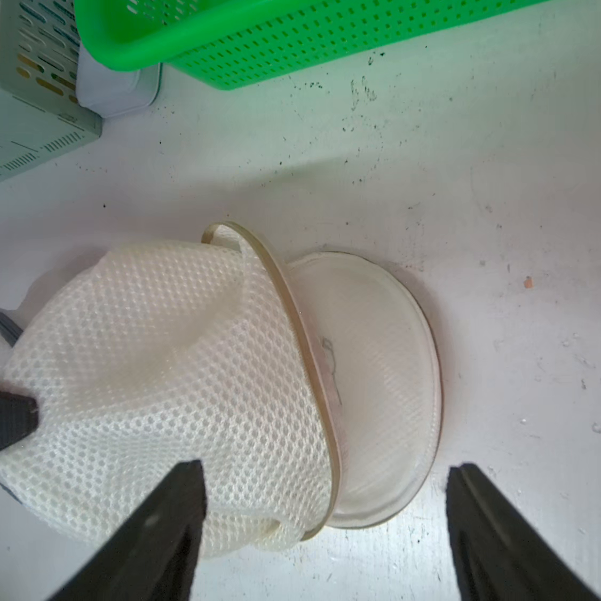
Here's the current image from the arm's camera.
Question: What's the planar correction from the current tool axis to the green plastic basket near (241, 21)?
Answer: left 5.2 centimetres; up 11.8 centimetres

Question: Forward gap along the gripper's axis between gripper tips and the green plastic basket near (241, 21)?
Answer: 16.7 centimetres

